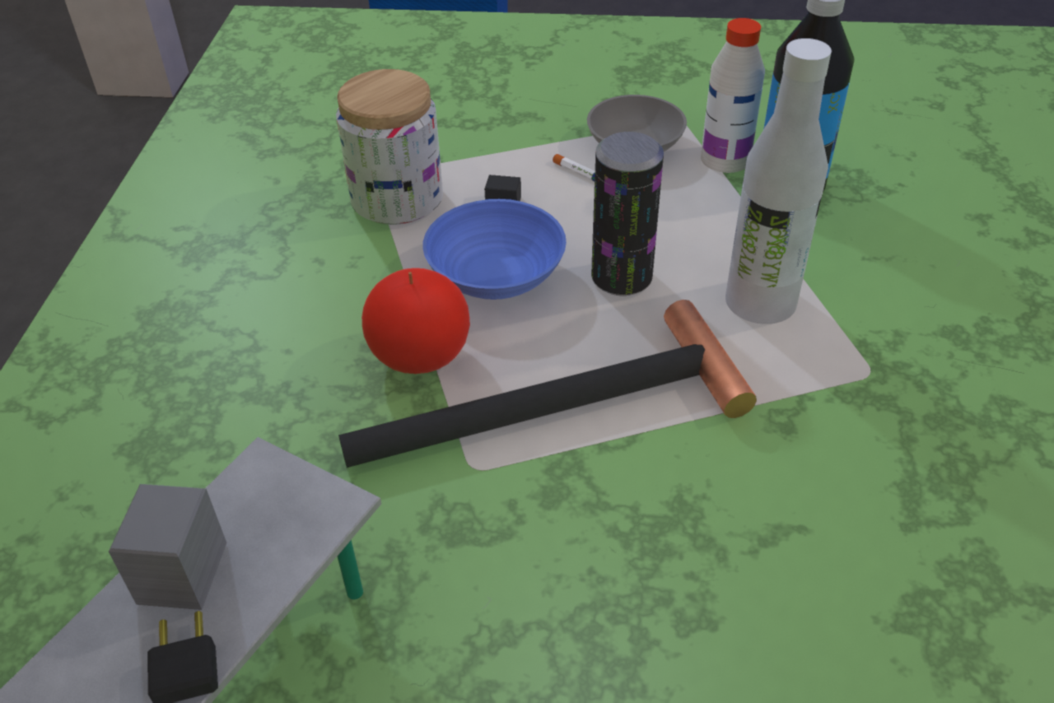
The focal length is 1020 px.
How far into the scene is the bottle near (781, 193), counting from the camera (centimeters)? No need to be exact.
Answer: 76 centimetres.
Is the spot at (781, 568) more than 40 centimetres from where the picture was taken?
Answer: Yep.
Give me the depth of the can near (626, 211). (Unit: centimeters) No need to be exact.
Answer: 81 centimetres.
